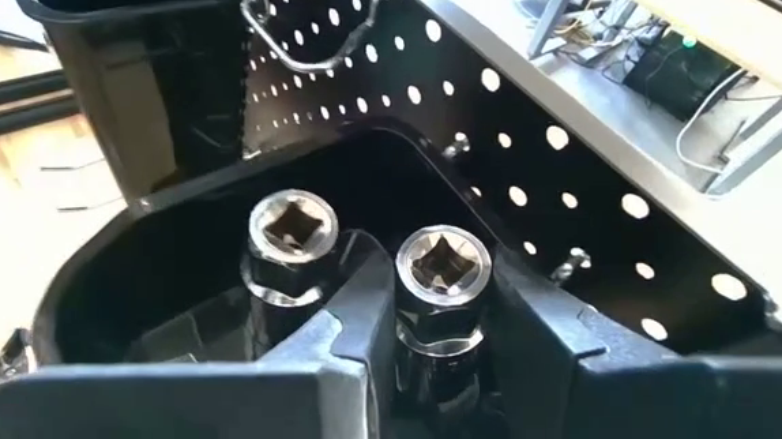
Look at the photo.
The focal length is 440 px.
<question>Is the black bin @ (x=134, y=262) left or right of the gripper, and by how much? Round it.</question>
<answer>8 cm left</answer>
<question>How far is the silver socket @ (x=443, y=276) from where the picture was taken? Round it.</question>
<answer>approximately 9 cm</answer>
